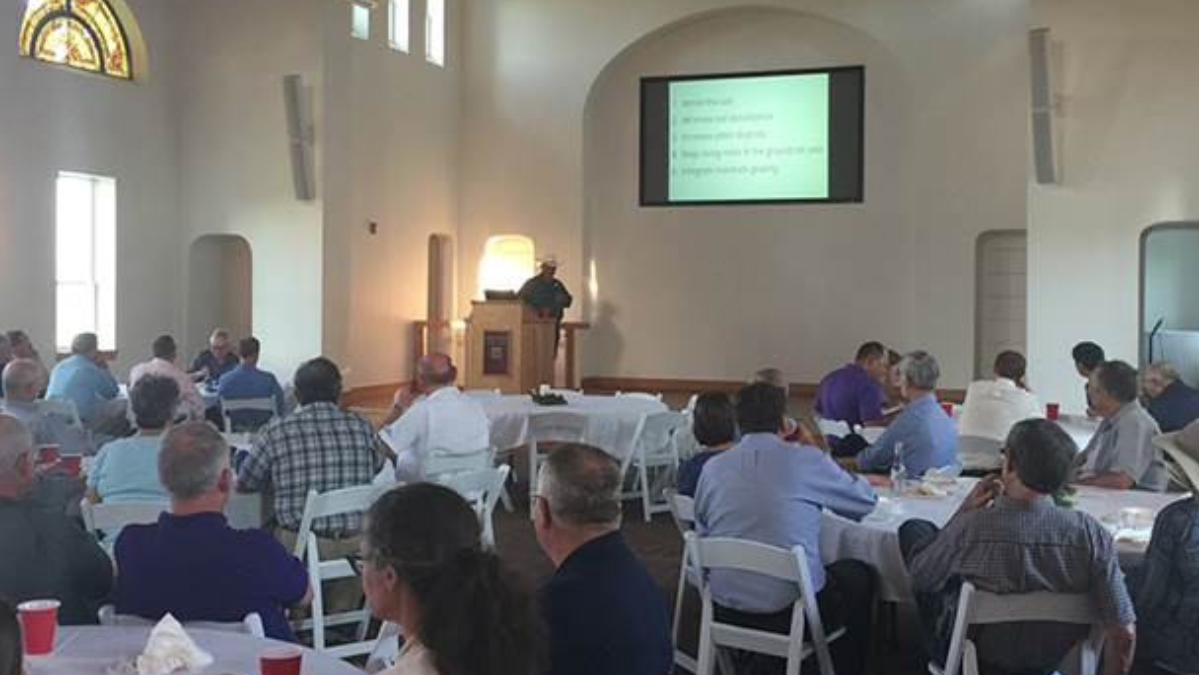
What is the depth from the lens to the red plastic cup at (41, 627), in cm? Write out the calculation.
Opposite edges: (38, 600), (38, 655)
Physical size across the line of sight: about 11.2 cm
Size in pixels = 655 - 600 = 55 px
Focal length: about 1340 px
Depth = focal length * physical size / size in pixels = 1340 * 11.2 / 55 = 272.9 cm
